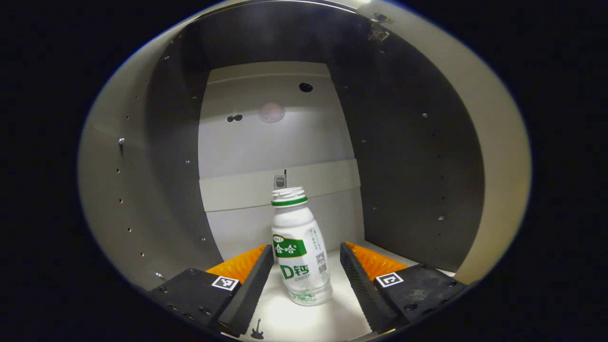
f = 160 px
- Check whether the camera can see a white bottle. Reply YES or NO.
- YES.
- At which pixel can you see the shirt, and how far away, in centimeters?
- I don't see the shirt anywhere in the frame.
